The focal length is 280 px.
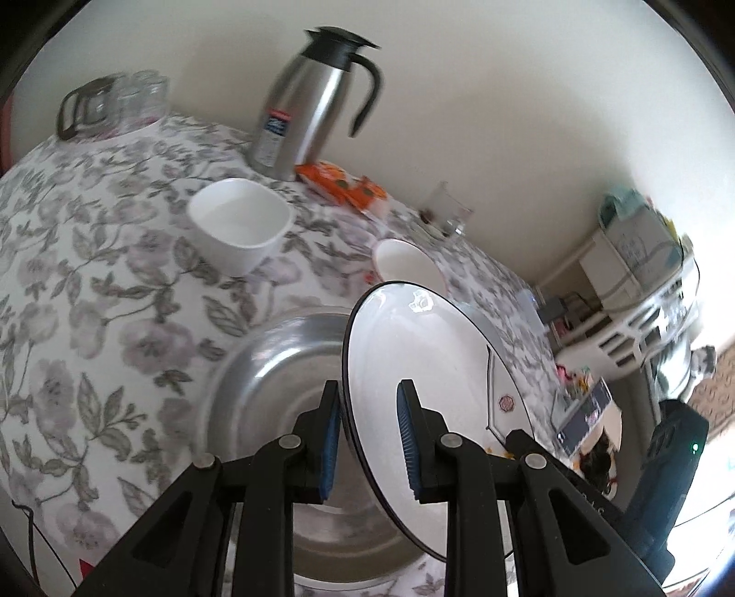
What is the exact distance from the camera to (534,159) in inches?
18.80

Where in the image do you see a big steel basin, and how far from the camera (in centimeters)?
(276, 404), 20.8 centimeters

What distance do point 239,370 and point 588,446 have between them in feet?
2.19

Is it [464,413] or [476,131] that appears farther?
[476,131]

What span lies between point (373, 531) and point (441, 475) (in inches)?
6.92

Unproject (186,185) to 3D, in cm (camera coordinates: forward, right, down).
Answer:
(31.1, -25.7, -18.6)

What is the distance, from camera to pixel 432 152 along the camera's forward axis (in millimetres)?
506

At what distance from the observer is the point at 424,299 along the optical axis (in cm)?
19.5

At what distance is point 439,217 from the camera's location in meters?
0.46

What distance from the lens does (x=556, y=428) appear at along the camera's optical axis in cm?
42.2

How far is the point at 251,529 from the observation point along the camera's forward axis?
44 millimetres

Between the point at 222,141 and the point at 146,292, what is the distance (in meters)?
0.36

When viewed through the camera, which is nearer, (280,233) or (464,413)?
(464,413)

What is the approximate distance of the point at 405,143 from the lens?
496 mm

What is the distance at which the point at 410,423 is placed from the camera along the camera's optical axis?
0.299ft

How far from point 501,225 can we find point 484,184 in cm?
12.3

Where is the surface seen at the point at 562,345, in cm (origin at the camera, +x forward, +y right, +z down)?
(60.5, 51.0, 7.7)

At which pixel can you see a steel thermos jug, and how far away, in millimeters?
(313, 97), 314 millimeters

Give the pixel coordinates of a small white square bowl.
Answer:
(241, 225)

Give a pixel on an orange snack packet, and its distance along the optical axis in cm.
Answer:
[340, 182], 42.7 cm

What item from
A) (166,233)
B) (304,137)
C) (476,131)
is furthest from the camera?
(476,131)
